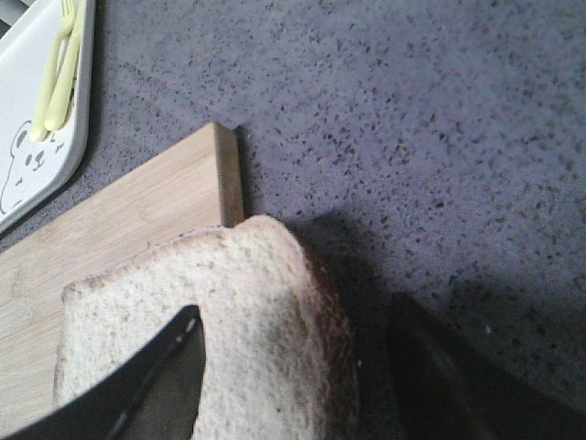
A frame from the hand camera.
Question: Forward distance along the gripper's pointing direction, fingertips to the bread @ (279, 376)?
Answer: I'd say 1.0 centimetres.

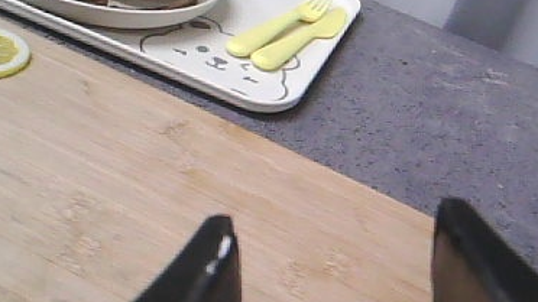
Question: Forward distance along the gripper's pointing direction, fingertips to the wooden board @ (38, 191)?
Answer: I'd say 20.3 centimetres.

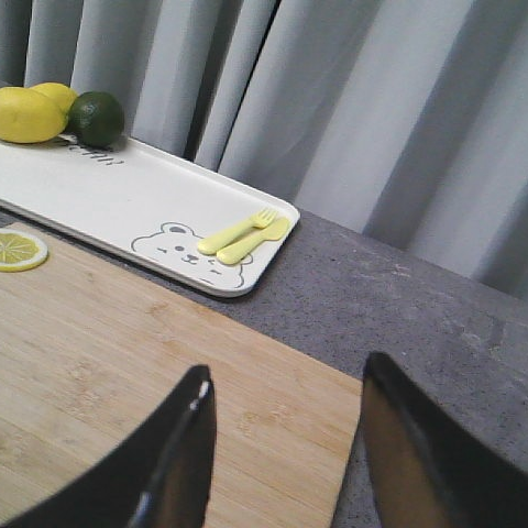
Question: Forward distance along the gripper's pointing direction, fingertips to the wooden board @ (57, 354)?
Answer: I'd say 20.3 centimetres.

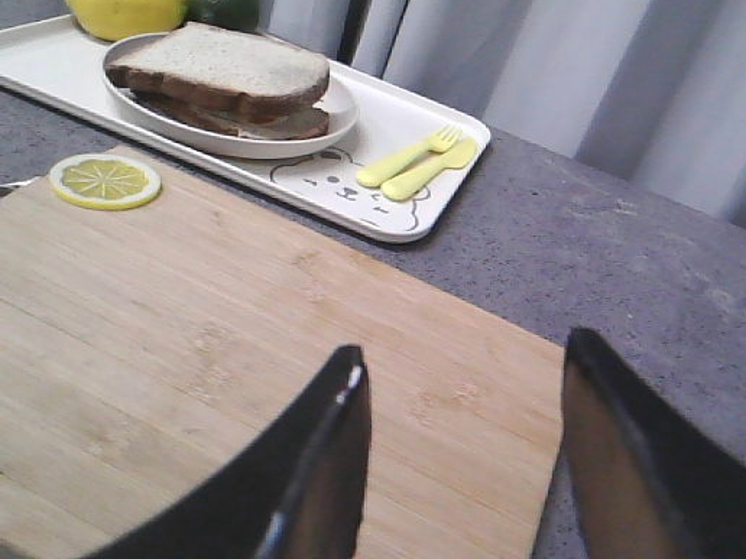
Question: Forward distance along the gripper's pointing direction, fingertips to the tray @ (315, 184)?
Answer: I'd say 39.8 centimetres.

